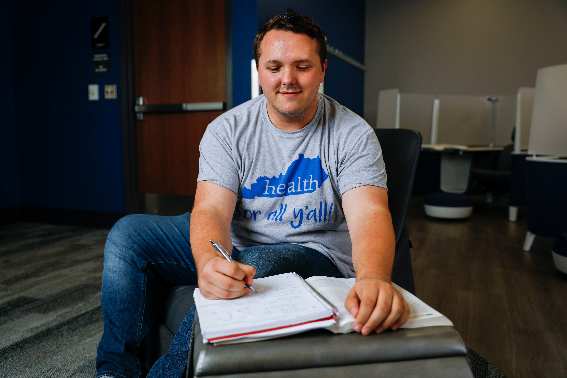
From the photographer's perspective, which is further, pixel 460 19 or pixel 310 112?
pixel 460 19

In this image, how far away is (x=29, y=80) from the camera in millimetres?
3512

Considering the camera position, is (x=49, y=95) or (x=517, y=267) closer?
(x=517, y=267)

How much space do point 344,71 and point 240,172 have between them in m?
4.39

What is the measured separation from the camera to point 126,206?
3309mm

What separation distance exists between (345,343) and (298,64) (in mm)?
703

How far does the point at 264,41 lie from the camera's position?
3.43 feet

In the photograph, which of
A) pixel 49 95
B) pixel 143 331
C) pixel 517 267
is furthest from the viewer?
pixel 49 95

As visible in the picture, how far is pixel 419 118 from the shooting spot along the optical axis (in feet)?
14.8

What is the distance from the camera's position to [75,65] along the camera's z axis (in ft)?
10.9

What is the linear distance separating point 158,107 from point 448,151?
9.72 ft

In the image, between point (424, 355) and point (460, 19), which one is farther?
point (460, 19)

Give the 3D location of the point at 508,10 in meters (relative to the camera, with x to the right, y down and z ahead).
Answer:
(2.99, -2.37, 5.40)

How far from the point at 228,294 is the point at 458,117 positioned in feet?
14.9

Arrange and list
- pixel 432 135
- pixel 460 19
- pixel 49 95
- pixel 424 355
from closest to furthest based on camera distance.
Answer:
pixel 424 355
pixel 49 95
pixel 432 135
pixel 460 19

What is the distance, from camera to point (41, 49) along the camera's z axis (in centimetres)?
342

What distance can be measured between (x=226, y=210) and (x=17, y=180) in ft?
11.3

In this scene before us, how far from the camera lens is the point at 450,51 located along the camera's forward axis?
18.7 ft

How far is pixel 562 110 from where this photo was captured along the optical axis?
2.45 m

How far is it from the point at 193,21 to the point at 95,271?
1896 millimetres

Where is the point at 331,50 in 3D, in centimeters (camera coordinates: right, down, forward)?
(53, -150, 443)

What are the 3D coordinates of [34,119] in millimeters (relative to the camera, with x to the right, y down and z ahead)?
(-2172, -603, 3545)

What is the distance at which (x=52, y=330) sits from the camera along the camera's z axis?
5.16 ft
